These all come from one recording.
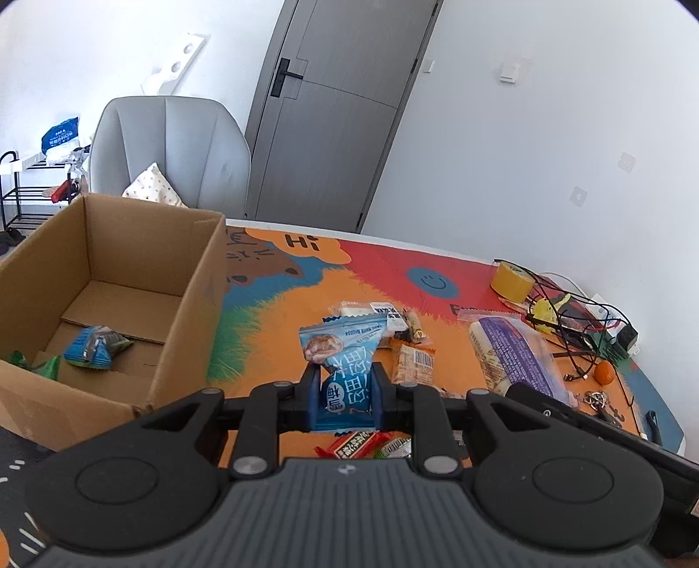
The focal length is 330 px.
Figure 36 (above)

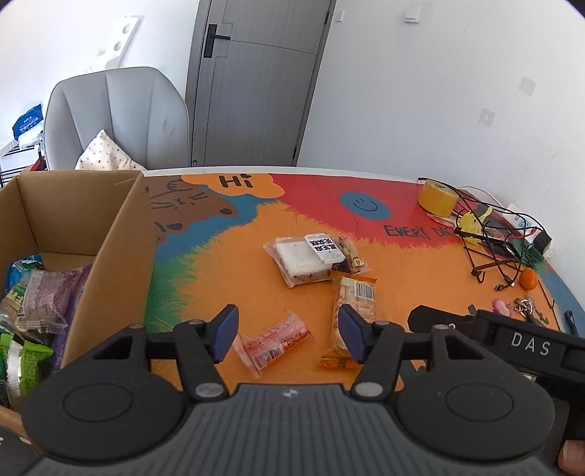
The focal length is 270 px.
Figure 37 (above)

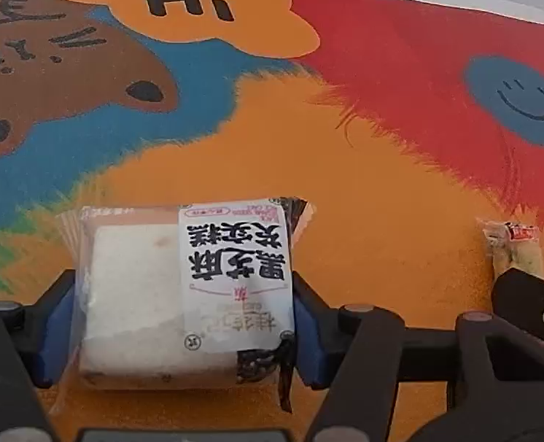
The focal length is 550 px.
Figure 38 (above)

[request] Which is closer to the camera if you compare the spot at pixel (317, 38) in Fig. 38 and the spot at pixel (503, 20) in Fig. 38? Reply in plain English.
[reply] That's the spot at pixel (317, 38) in Fig. 38.
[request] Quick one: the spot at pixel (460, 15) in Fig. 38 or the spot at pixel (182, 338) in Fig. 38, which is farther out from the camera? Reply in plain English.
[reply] That would be the spot at pixel (460, 15) in Fig. 38.
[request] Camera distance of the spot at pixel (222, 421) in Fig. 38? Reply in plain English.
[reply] Maybe 0.154 m.
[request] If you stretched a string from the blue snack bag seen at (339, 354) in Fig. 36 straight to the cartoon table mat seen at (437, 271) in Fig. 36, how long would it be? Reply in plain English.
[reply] ~0.452 m
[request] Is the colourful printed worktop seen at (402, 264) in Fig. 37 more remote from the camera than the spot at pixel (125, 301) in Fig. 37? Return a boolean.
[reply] True
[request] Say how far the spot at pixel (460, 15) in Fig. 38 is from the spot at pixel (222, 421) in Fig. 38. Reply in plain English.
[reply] ~0.336 m
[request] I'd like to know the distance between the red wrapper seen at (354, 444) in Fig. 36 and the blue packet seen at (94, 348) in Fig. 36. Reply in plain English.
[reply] Looks like 0.204 m.
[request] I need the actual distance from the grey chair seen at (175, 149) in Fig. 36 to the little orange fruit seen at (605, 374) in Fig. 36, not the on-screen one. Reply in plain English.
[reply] ~1.085 m
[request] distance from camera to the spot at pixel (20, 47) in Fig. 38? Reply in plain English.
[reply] It's roughly 0.238 m from the lens.
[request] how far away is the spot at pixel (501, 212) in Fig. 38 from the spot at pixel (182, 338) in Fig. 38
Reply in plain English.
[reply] Just about 0.176 m.
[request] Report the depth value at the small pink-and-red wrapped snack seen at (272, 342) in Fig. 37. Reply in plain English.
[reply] Somewhere near 0.196 m.
